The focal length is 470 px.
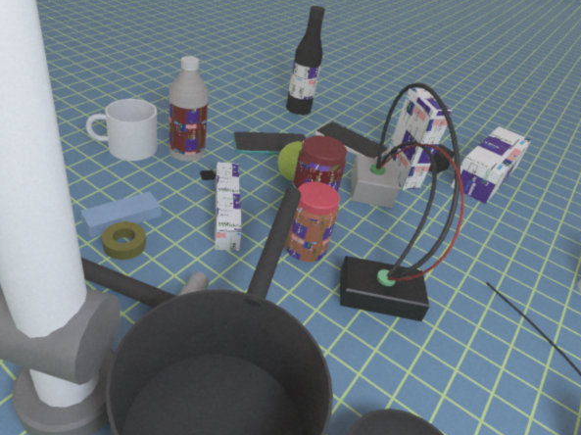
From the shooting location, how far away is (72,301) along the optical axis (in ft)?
1.22

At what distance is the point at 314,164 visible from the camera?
0.69 m

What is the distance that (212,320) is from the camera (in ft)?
1.71

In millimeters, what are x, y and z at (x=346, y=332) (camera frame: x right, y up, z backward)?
(72, -150, -626)

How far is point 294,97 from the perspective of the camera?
3.447ft

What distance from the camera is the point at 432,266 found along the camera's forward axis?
569 millimetres

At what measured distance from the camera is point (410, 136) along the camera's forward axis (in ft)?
2.85

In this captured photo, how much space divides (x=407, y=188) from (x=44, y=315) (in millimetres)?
698

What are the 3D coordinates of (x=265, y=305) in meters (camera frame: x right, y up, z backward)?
(-0.027, -0.092, -0.496)

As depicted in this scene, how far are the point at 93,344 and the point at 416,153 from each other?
0.64 m

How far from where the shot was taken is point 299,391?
51.3 centimetres

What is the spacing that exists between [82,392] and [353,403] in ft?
0.97

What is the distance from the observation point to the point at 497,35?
5.936 feet

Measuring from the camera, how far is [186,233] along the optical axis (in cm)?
71.4

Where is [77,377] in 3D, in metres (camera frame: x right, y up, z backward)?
(-0.181, -0.136, -0.389)
